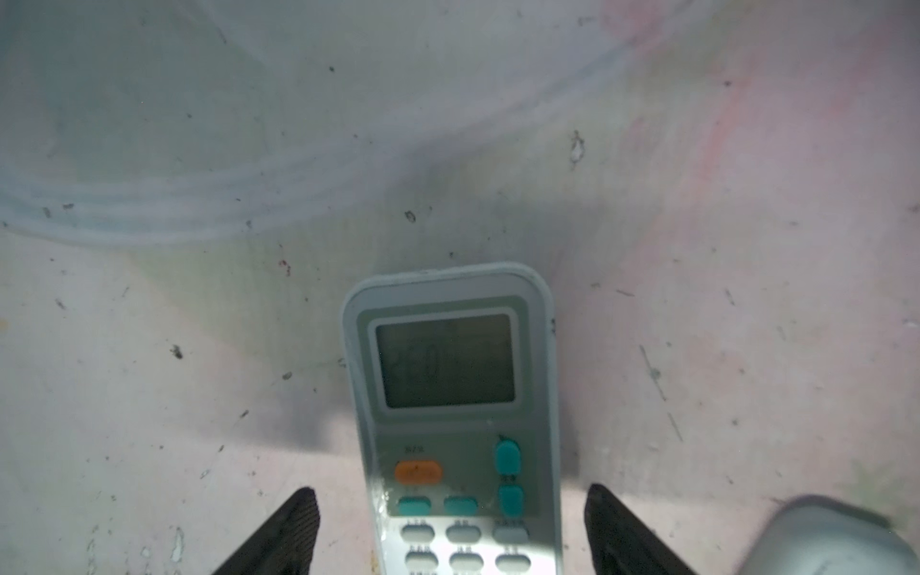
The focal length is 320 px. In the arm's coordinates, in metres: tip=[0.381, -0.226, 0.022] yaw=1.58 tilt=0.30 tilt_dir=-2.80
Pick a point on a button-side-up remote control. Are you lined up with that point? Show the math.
Button-side-up remote control: at (453, 423)
Where the gripper would land: (444, 501)
Offset right in the image ~ 0.002 m
Offset up in the image ~ 0.024 m
Image right, in the arm's axes = (cos(yaw), sin(yaw)) = (cos(1.58), sin(1.58)) = (-0.009, 1.000)
Image up, in the arm's axes = (-sin(yaw), cos(yaw)) = (-1.000, -0.009)
Move = offset right * image right + offset up * image up = 0.002 * (-0.009, 1.000) + 0.024 * (-1.000, -0.009) = (-0.024, 0.002) m
New position = tip + move = (0.381, -0.226) + (-0.024, 0.002) = (0.357, -0.224) m
Distance to move = sqrt((-0.024)**2 + 0.002**2) = 0.024 m
Lined up (within 0.02 m)? 0.024 >= 0.02, so no
